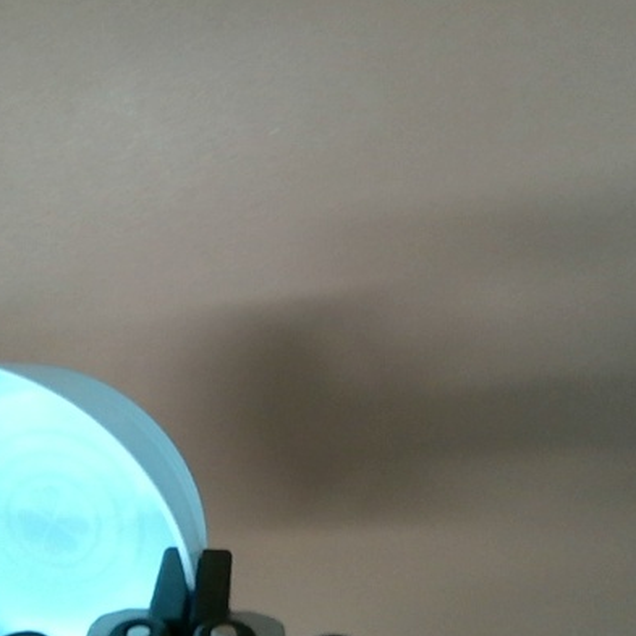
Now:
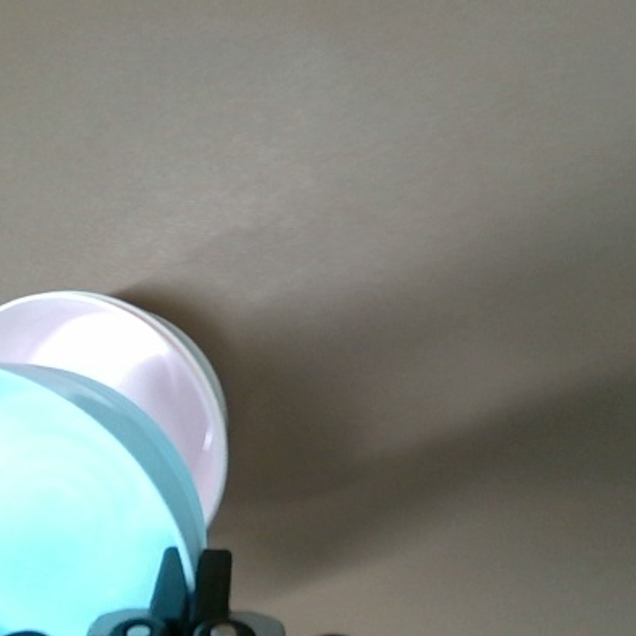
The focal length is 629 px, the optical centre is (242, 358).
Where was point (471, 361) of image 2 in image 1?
hidden
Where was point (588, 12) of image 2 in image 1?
[155, 352]
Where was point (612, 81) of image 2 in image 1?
[161, 399]
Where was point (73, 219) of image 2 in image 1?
out of view
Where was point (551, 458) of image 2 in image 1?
hidden
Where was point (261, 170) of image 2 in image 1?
out of view
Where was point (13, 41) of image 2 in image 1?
out of view
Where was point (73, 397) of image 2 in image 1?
moved
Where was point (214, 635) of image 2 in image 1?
on the gripper
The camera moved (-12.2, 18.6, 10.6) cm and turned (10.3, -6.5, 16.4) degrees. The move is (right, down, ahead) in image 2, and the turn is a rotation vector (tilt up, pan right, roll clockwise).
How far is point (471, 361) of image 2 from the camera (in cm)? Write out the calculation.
In image 1: hidden, so can't triangulate
Estimated depth ≈ 25.0 cm
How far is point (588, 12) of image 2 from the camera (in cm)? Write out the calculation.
In image 1: (155, 352)
Lens distortion: small
Without the rotation = (155, 352) rotated by (-10.3, 6.5, -16.4) degrees = (243, 479)
Parallax in y = 479 - 12 = 467 px
Pixels from centre = 479 - 358 = 121 px
Depth = (focal length · move down - pixels from centre · move ahead) / parallax = (629 · 18.6 - 121 · 10.6) / 467 = (11699.4 - 1282.6) / 467 = 10416.8 / 467 = 22.3 cm
